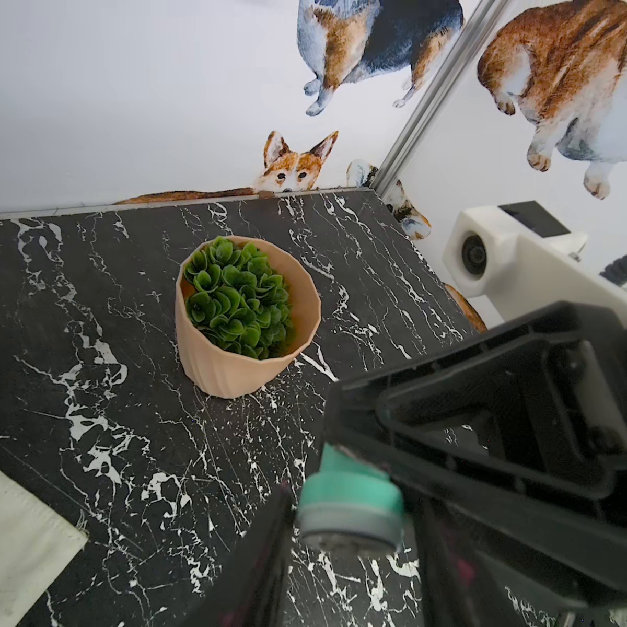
### What lateral offset do the fingertips have to make up to be aligned with the green succulent @ <237, 308>?
0.108 m left

### So how far away from us is the green succulent @ <237, 308> in this picture?
0.318 m

